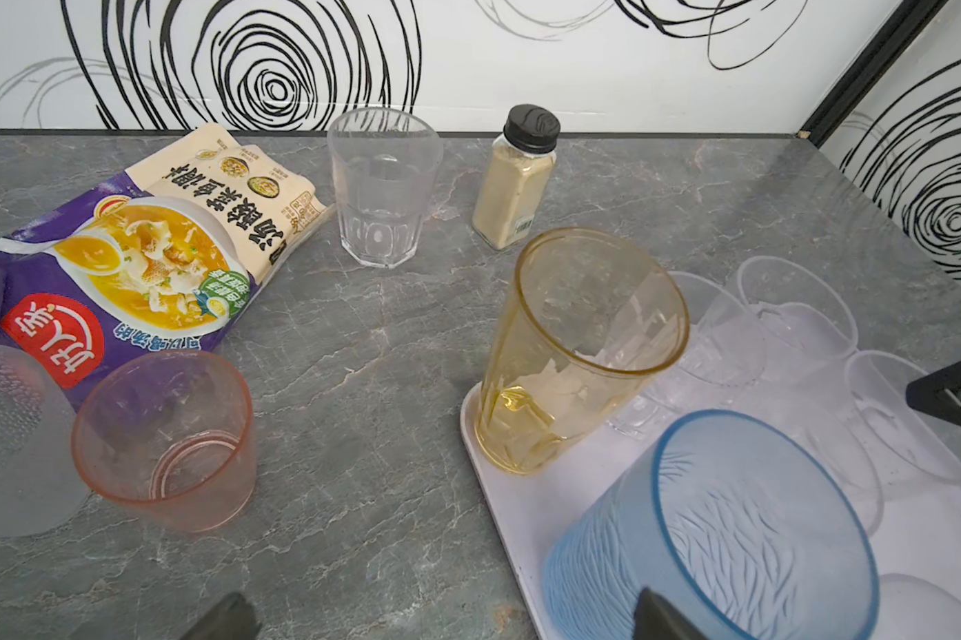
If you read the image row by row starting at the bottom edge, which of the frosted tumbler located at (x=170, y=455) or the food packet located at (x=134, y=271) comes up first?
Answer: the frosted tumbler
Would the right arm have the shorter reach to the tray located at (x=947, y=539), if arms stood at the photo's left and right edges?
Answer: yes
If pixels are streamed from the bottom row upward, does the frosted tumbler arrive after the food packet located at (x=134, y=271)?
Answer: no
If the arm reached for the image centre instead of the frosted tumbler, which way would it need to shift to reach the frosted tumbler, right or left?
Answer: left
